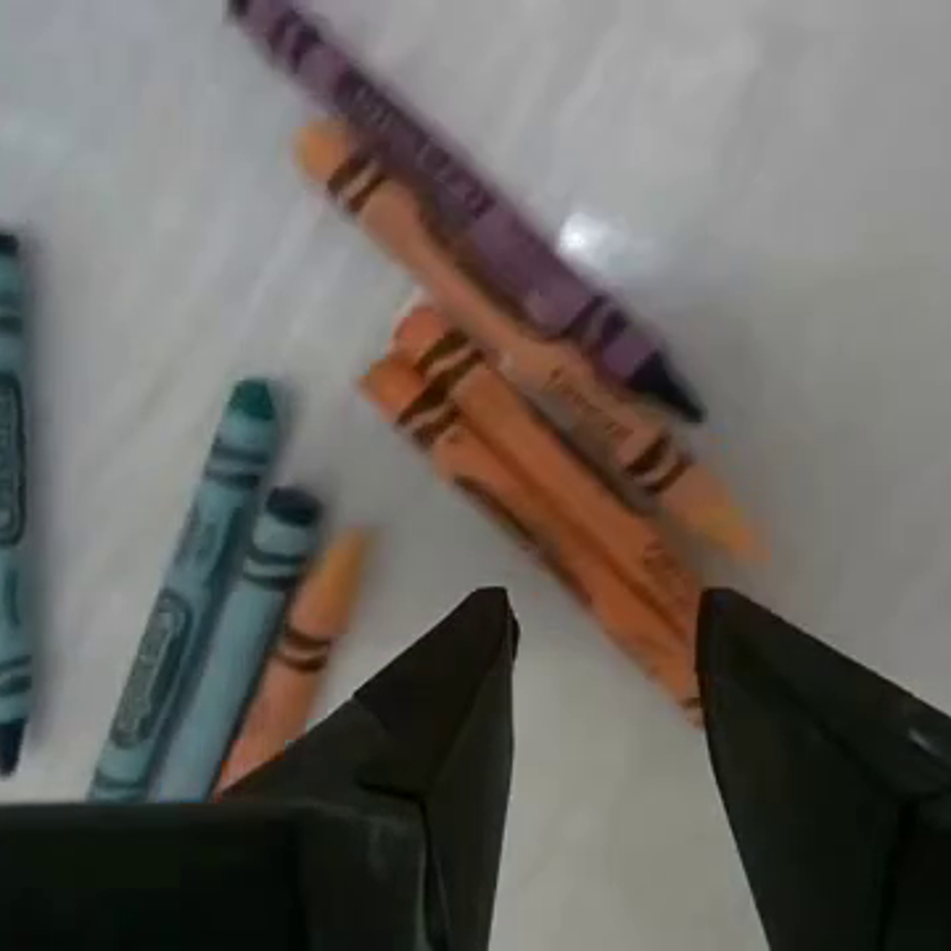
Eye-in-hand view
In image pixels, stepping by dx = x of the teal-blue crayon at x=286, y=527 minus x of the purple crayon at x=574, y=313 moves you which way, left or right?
Left.

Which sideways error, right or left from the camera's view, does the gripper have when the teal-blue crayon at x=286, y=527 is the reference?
Right.

